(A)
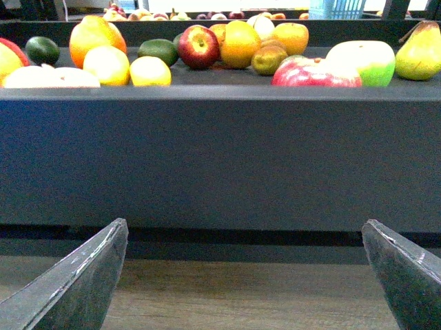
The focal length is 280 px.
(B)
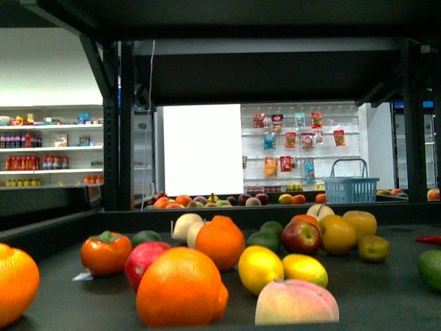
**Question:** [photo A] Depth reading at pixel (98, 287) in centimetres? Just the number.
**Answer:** 8.0

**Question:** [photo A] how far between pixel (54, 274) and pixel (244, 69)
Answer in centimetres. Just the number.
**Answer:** 55.8

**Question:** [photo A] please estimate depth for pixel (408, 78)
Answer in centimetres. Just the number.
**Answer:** 47.6

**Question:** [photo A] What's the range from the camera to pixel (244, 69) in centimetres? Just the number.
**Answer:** 56.8

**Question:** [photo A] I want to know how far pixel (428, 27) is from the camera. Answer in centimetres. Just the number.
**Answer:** 45.2

